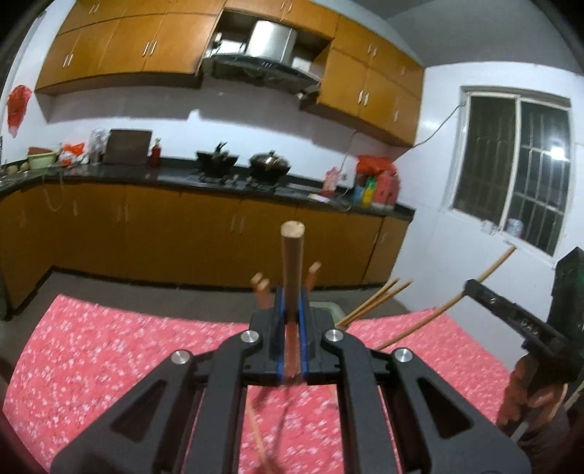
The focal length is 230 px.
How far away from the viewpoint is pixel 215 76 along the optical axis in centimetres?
138.7

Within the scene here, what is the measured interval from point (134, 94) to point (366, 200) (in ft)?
7.611

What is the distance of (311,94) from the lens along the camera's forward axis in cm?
153.4

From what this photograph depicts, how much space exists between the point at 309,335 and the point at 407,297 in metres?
2.159

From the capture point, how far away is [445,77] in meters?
1.363

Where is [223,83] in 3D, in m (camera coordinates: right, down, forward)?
(-0.553, -1.266, 1.457)

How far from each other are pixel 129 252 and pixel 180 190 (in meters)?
0.554

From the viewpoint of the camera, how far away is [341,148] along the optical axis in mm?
2018

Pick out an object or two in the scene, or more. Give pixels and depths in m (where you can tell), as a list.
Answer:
- pale holder (327, 308)
- kitchen cabinets (204, 226): 1.311 m
- round wooden stick (292, 269): 0.085 m

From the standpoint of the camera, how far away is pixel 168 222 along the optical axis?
3.994ft

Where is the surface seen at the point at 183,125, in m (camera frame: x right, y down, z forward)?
(-0.866, -0.900, 1.485)

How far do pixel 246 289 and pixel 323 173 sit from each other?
1262 millimetres

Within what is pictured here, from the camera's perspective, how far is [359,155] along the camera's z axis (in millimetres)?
2109

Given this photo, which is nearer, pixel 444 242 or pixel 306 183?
pixel 444 242

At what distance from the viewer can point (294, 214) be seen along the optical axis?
4.868 feet

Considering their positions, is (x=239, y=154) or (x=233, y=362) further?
(x=239, y=154)

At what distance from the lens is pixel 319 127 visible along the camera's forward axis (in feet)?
6.144

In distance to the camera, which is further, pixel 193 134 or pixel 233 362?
pixel 193 134
